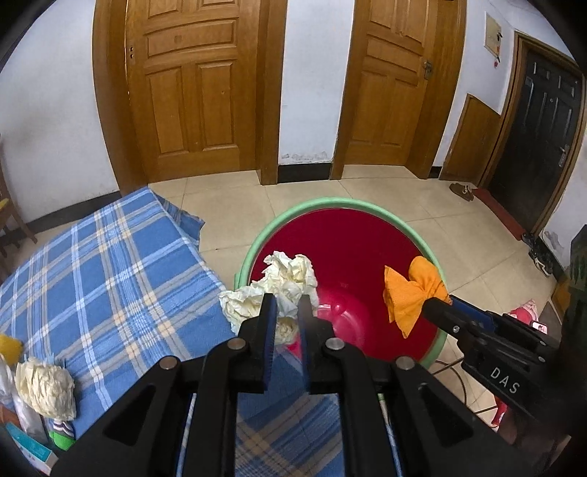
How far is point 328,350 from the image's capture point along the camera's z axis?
0.232 ft

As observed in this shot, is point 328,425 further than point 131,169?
No

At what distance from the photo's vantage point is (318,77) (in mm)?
931

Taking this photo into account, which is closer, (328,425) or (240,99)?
(328,425)

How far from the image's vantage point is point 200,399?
0.046 m

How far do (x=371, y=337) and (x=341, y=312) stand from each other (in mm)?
86

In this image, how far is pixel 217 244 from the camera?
3.231 feet

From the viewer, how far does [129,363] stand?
125mm

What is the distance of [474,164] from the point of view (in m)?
1.621

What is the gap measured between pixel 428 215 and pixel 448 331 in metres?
1.405

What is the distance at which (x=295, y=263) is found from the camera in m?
0.129

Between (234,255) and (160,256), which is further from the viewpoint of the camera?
(234,255)

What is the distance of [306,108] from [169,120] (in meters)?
0.805

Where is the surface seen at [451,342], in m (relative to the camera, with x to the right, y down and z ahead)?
(0.633, 0.393, 0.659)

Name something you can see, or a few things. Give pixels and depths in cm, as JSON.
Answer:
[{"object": "crumpled cream paper wad", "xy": [290, 272], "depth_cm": 12.8}, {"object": "blue plaid cloth", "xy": [110, 279], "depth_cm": 17.9}, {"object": "bunched orange napkin", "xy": [411, 290], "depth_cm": 15.0}]

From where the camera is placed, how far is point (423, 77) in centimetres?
116.2

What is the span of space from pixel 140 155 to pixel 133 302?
1.398m

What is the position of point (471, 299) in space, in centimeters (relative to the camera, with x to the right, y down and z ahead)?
(87.8, 27.7, 80.8)
